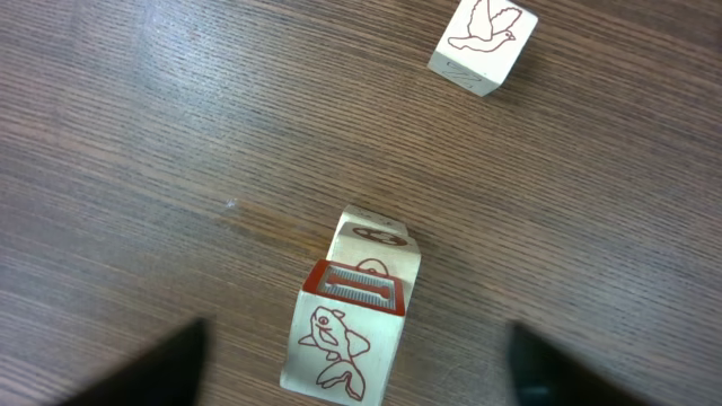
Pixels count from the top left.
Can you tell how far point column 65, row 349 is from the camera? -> 209 mm
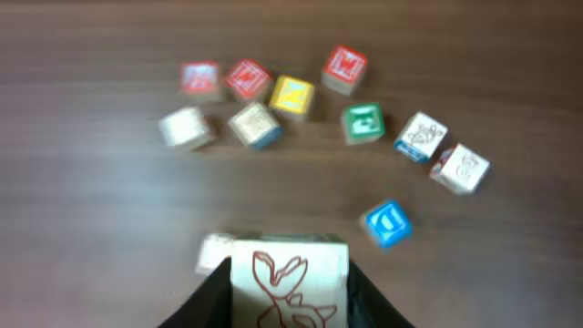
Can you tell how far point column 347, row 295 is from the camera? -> 77 mm
